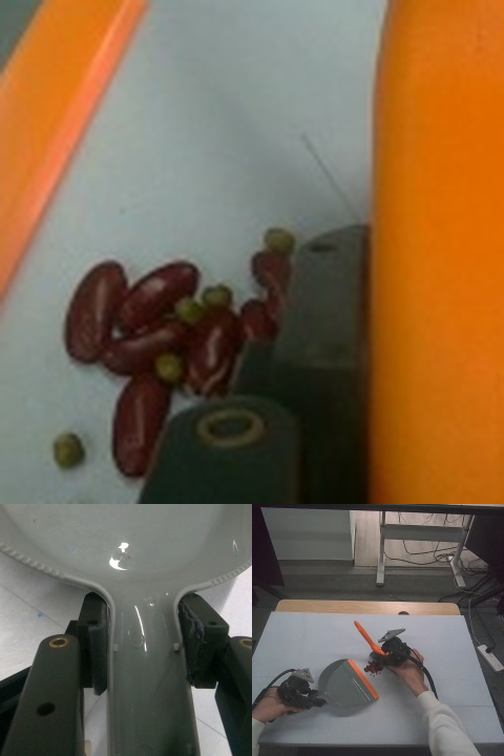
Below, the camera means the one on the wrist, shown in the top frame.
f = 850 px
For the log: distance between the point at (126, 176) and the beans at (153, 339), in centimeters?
3.4 cm
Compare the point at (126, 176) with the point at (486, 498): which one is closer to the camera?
the point at (486, 498)
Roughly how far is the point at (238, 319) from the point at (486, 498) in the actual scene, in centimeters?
7.8 cm
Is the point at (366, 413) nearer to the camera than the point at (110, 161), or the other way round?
the point at (366, 413)
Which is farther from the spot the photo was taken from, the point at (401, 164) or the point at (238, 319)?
the point at (238, 319)
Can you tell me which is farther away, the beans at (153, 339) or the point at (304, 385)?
the beans at (153, 339)
